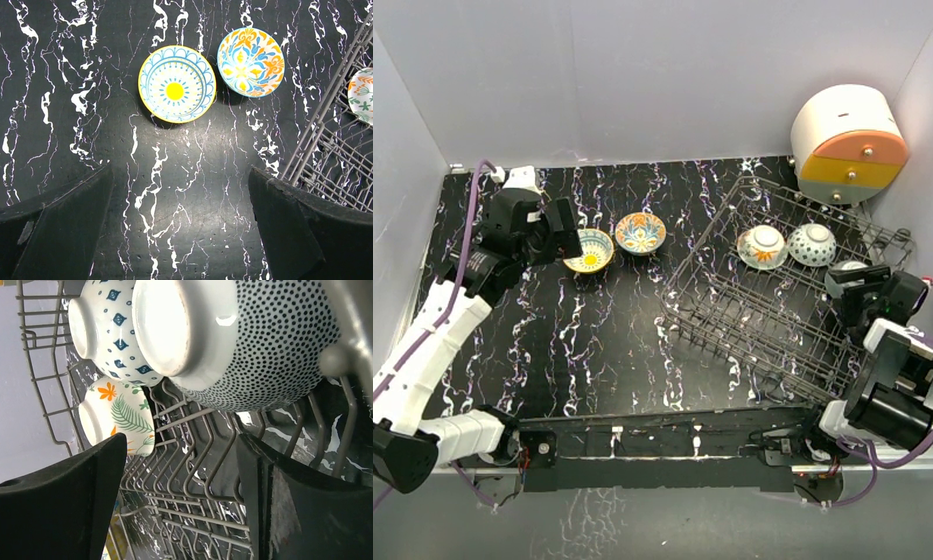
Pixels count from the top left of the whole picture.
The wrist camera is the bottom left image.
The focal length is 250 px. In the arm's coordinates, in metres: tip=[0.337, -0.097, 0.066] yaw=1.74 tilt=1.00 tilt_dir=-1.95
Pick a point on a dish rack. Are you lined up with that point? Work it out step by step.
Dish rack: at (201, 445)
Spot straight below the gripper: (243, 413)
Offset right in the image ~ -0.047 m
Offset up in the image ~ -0.051 m
Image right, in the arm's axes = (cos(yaw), sin(yaw)) = (cos(1.74), sin(1.74)) = (-0.168, 0.986)
Image up, in the arm's axes = (-sin(yaw), cos(yaw)) = (-0.986, -0.168)
Move = offset right * image right + offset up * image up = -0.047 * (-0.168, 0.986) + (-0.051) * (-0.986, -0.168) = (0.058, -0.038) m
Goal = tip + move = (0.337, -0.097) + (0.058, -0.038) = (0.395, -0.135) m
Distance to move = sqrt(0.058**2 + (-0.038)**2) = 0.069 m
Lined up (within 0.02 m)? 0.069 >= 0.02, so no
